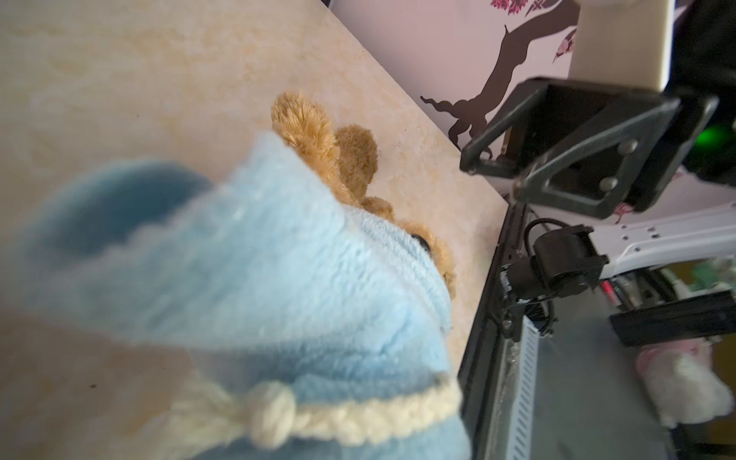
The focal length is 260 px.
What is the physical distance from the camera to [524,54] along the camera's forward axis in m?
0.564

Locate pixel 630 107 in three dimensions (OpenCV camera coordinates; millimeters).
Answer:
(134, -54, 133)

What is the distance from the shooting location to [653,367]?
21.67 inches

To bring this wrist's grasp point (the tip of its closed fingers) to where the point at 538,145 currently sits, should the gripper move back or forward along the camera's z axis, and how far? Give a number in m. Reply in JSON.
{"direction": "forward", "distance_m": 0.098}

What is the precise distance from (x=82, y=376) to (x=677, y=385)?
88.7cm

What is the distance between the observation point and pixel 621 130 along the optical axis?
5.10 inches

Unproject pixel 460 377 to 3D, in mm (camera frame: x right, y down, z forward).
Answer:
(118, 197, 343)

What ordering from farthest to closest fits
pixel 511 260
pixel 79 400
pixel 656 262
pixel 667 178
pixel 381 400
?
pixel 511 260, pixel 656 262, pixel 79 400, pixel 667 178, pixel 381 400

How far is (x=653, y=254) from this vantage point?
337mm

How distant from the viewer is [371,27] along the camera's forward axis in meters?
0.689

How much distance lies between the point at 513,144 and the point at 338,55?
1.721 feet

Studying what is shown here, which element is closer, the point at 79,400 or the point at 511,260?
the point at 79,400

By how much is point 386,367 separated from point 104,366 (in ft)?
0.799

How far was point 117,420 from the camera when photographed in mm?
182

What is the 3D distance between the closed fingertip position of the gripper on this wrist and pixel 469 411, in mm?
316

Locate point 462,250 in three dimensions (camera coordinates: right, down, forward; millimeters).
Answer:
(166, 54, 475)

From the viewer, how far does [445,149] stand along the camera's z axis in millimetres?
629

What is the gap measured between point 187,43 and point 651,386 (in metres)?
1.052

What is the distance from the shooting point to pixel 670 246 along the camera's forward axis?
33.1 centimetres

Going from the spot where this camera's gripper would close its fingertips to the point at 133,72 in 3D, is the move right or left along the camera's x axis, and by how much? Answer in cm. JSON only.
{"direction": "left", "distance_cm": 29.0}

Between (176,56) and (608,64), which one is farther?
(176,56)

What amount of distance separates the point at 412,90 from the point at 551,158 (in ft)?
2.190

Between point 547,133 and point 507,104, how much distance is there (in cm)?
4.3

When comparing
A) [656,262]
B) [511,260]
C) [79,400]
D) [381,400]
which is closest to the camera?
[381,400]

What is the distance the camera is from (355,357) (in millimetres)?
69

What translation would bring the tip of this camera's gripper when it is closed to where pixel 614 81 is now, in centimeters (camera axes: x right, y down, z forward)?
(15.2, -13.1, 6.6)
